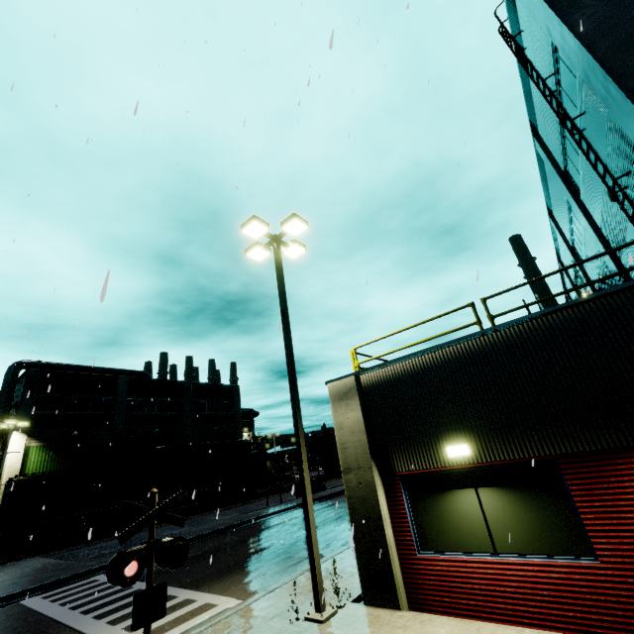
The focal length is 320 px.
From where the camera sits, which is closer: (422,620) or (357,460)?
(422,620)

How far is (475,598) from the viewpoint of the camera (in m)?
5.87

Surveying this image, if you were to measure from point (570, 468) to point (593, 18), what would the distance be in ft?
29.6

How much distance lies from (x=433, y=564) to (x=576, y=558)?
248 centimetres

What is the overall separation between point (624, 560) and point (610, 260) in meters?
11.1

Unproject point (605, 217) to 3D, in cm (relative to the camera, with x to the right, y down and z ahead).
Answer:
(1003, -346, 1102)

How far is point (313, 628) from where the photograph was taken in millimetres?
6293

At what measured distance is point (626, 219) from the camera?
9352 mm

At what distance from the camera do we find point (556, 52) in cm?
892

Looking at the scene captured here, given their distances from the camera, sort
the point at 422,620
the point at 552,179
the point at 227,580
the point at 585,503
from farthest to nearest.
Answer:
the point at 552,179 > the point at 227,580 > the point at 422,620 > the point at 585,503

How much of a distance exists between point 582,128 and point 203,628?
53.6ft

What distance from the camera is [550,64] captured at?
9492mm

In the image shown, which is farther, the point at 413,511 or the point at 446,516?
the point at 413,511

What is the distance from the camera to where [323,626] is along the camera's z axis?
20.7ft

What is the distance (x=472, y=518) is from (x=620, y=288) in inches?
197

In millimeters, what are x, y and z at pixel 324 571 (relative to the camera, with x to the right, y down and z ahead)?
(219, 7502, 9359)

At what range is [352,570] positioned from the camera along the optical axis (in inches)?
357

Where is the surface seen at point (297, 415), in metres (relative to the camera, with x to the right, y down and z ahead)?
(-0.50, 2.57, 8.27)

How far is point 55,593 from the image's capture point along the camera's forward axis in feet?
41.2

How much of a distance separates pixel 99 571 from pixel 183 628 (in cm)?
1042

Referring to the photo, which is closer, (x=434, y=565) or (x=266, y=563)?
(x=434, y=565)

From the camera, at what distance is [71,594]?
12086mm

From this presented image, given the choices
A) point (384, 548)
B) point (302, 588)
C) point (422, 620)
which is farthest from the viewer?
point (302, 588)
